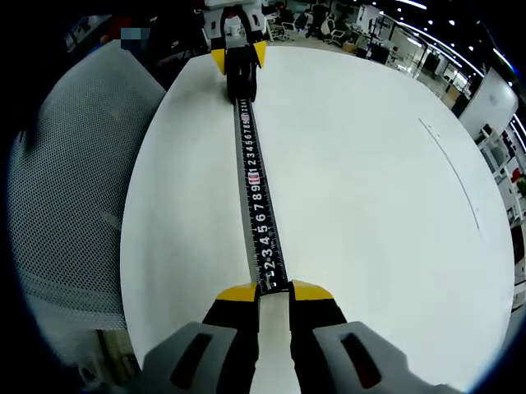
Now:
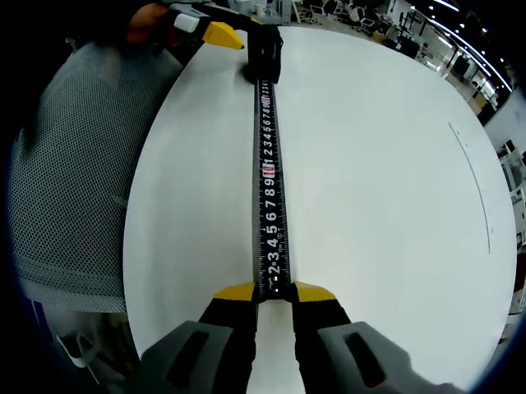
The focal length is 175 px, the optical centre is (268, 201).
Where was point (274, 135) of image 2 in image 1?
[256, 147]
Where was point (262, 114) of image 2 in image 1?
[243, 130]
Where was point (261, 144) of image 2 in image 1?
[245, 156]
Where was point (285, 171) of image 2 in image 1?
[269, 178]
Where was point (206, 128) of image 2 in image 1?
[192, 147]
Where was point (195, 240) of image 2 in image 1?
[189, 250]
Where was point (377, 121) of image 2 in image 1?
[349, 124]
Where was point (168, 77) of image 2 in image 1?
[151, 102]
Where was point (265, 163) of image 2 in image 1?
[250, 172]
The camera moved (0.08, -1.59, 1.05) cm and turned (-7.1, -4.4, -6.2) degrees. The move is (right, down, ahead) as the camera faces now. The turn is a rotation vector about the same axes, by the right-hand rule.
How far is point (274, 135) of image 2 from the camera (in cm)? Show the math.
Match in image 1: (256, 147)
Lens distortion: small
Without the rotation = (256, 147) rotated by (7.1, 4.4, 6.2) degrees = (277, 122)
Parallax in y = 122 − 135 = -13 px
Pixels from centre = 122 − 201 = -79 px
Depth = (focal length × move down − pixels from centre × move ahead) / parallax = (175 × (-1.59) − (-79) × 1.05) / (-13) = (-278.25 − (-82.95)) / (-13) = -195.3 / (-13) = 15.0 cm
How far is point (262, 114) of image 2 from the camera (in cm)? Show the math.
Match in image 1: (243, 130)
Lens distortion: too large to triangulate
Depth by eye ≈ 16.6 cm
